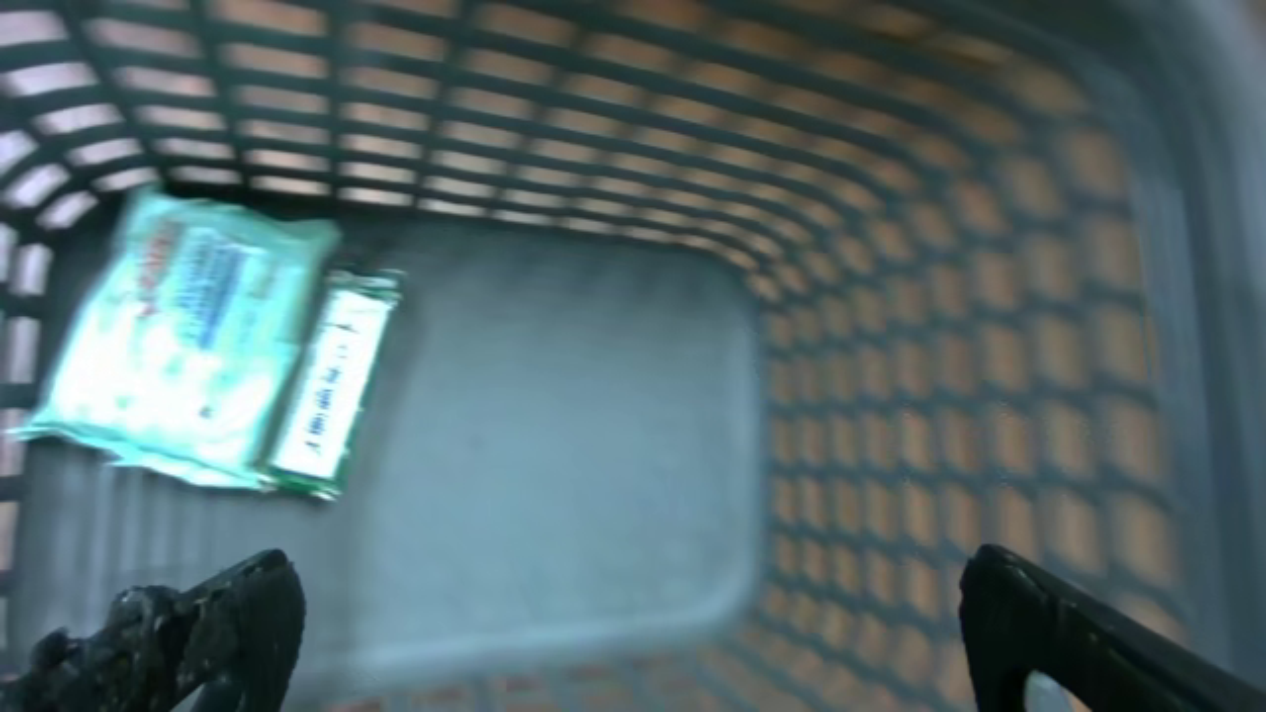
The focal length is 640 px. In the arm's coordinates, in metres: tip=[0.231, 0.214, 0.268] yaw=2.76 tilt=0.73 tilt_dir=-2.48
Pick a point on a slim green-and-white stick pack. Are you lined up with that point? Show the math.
Slim green-and-white stick pack: at (333, 382)
Where the gripper would land if lowered vertically: (421, 495)
Offset right in the image ≈ -0.044 m
Offset up in the image ≈ 0.050 m
Image right, in the arm's axes = (cos(yaw), sin(yaw)) = (cos(2.76), sin(2.76)) = (-0.928, 0.372)
Image up, in the arm's axes = (-sin(yaw), cos(yaw)) = (-0.372, -0.928)
Move = offset right × image right + offset up × image up = -0.044 × (-0.928, 0.372) + 0.050 × (-0.372, -0.928) = (0.022, -0.063) m
Target = tip + move = (0.231, 0.214) + (0.022, -0.063) = (0.253, 0.151) m
Length of the move = √(0.022² + (-0.063)²) = 0.067 m
Lined up (within 0.02 m)? 0.067 ≥ 0.02, so no
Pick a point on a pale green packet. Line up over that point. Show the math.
Pale green packet: at (175, 335)
Where the gripper would land if lowered vertically: (421, 495)
Offset right in the image ≈ -0.105 m
Offset up in the image ≈ 0.067 m
Image right, in the arm's axes = (cos(yaw), sin(yaw)) = (cos(2.76), sin(2.76)) = (-0.928, 0.372)
Image up, in the arm's axes = (-sin(yaw), cos(yaw)) = (-0.372, -0.928)
Move = offset right × image right + offset up × image up = -0.105 × (-0.928, 0.372) + 0.067 × (-0.372, -0.928) = (0.073, -0.101) m
Target = tip + move = (0.231, 0.214) + (0.073, -0.101) = (0.304, 0.113) m
Length of the move = √(0.073² + (-0.101)²) = 0.125 m
Already lined up (within 0.02 m)? 0.125 ≥ 0.02, so no
